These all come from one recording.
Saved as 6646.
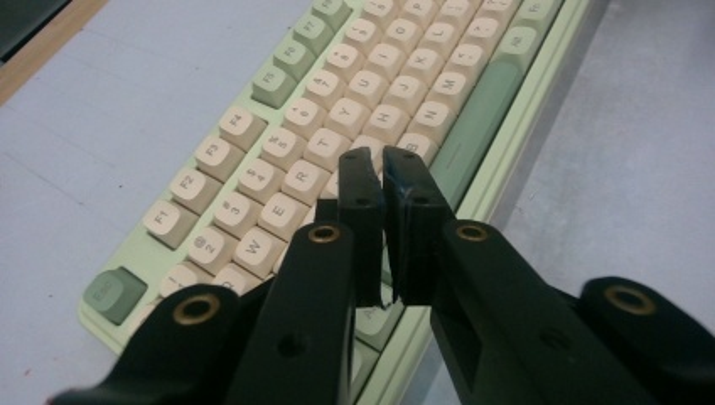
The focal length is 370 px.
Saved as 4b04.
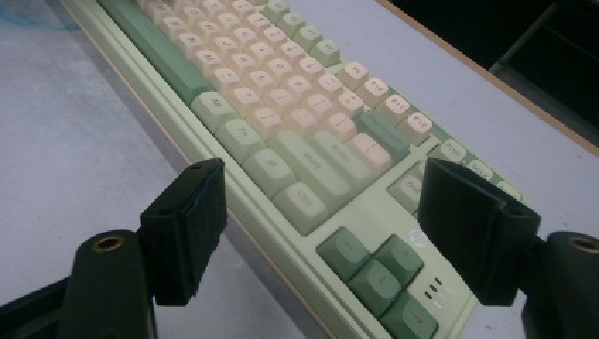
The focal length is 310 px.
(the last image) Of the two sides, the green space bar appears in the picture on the left.
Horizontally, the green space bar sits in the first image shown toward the right.
